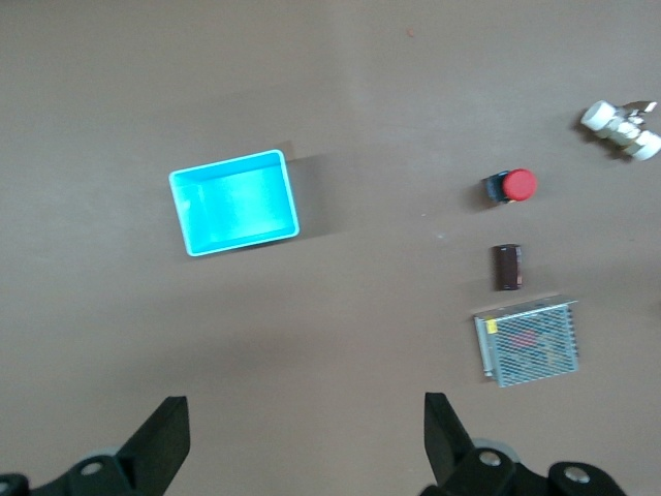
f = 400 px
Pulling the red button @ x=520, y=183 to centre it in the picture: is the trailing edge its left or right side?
right
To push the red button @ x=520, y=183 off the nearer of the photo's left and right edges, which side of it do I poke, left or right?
left
